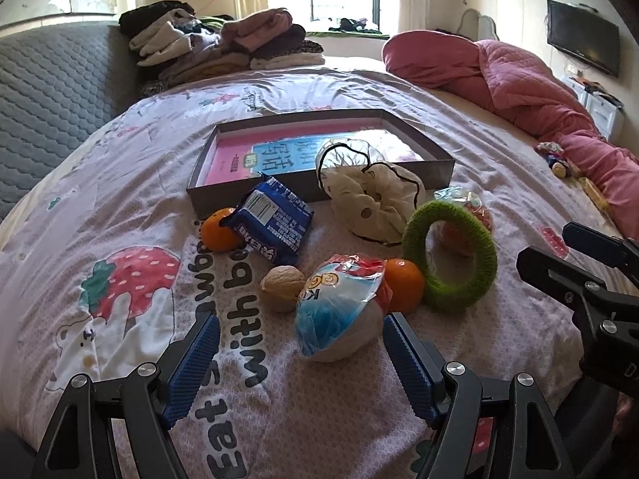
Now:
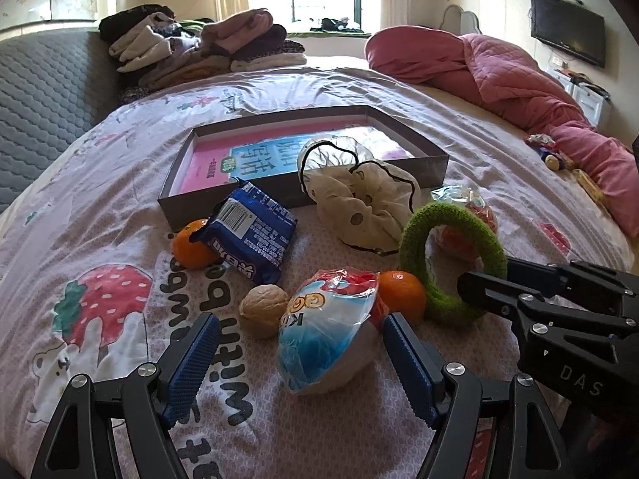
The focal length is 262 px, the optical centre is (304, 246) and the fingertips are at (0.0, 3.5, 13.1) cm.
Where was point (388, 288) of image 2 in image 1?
[391, 273]
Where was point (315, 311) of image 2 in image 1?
[329, 288]
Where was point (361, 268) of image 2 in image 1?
[370, 255]
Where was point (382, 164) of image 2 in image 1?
[391, 165]
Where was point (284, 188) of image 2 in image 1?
[302, 183]
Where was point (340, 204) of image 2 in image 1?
[352, 199]
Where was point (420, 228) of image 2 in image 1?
[420, 223]
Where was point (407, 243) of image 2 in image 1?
[409, 236]
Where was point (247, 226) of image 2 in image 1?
[270, 214]
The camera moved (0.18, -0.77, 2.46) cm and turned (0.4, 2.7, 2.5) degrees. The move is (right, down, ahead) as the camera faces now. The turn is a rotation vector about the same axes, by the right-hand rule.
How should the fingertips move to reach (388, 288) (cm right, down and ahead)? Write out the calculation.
Same point in image 1: (391, 273)
Lens distortion: too large to triangulate
Depth by eye: about 14.2 cm
Right of the camera: about 4.8 cm
Down from the camera: about 2.4 cm
Offset = (right, down, depth) - fingertips = (4.8, 2.4, 14.2) - (0.0, 3.5, 13.1) = (4.8, -1.1, 1.1) cm
Between the fingers? maybe
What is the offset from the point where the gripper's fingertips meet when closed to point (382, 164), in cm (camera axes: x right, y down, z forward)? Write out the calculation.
Same point in image 1: (391, 165)
Lens distortion: small
Corrected for the turn = (391, 165) rotated by (-0.4, -2.7, -2.5) degrees = (374, 165)
Parallax in x = 374 - 382 = -8 px, too small to triangulate
Depth by eye: about 19.4 cm
Right of the camera: about 6.2 cm
Down from the camera: about -6.5 cm
Offset = (right, down, depth) - fingertips = (6.2, -6.5, 19.4) - (0.0, 3.5, 13.1) = (6.2, -10.0, 6.3) cm
Between the fingers? no
